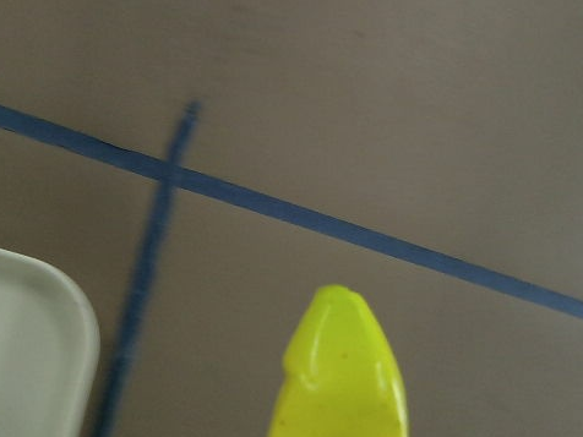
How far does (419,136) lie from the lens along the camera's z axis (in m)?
0.314

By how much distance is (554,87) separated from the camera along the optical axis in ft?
1.150

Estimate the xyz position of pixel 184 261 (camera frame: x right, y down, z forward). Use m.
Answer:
(-0.050, 0.020, 0.264)

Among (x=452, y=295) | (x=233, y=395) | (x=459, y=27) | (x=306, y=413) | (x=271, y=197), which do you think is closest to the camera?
(x=306, y=413)

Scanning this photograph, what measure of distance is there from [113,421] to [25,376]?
4.1 centimetres

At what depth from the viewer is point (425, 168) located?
31.3 centimetres

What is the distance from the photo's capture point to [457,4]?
0.338m

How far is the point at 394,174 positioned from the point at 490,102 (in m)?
0.080

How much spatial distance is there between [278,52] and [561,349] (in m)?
0.225

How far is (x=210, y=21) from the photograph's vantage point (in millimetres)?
286

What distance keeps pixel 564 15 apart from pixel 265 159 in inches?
8.94

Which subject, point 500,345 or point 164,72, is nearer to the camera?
point 164,72

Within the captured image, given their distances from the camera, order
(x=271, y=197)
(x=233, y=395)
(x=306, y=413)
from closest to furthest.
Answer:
(x=306, y=413) → (x=233, y=395) → (x=271, y=197)

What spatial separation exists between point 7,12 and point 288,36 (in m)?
0.136

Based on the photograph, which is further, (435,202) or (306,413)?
(435,202)

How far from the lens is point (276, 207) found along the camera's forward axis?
0.282m

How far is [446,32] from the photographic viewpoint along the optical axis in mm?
332

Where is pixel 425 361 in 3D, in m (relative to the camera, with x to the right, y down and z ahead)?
(0.068, 0.073, 0.294)

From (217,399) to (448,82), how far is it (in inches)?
8.39

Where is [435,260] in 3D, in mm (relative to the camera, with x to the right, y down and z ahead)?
(76, 22, 305)

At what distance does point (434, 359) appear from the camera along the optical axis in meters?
0.296

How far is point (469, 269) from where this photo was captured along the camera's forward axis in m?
0.311

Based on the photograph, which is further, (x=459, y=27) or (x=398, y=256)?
(x=459, y=27)
